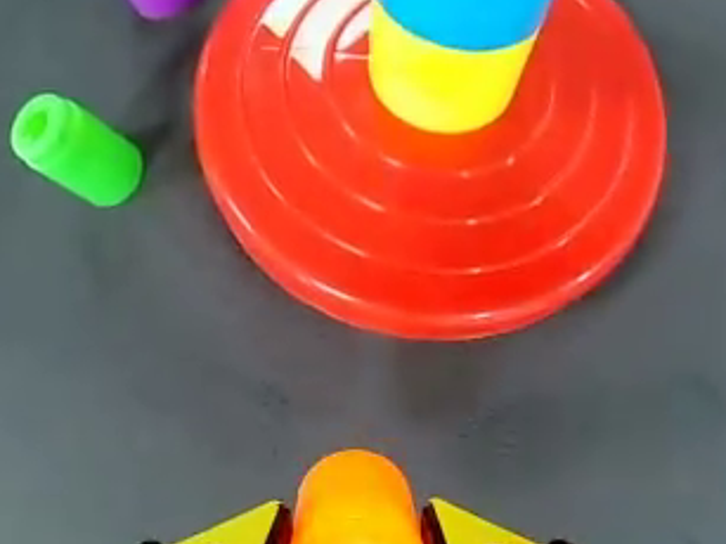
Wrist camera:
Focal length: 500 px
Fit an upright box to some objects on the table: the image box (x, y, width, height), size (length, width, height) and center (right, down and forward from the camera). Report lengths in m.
- green plastic cylinder: [9, 92, 135, 116], [0.025, 0.025, 0.052], [-0.095, -0.042, 0.150] m

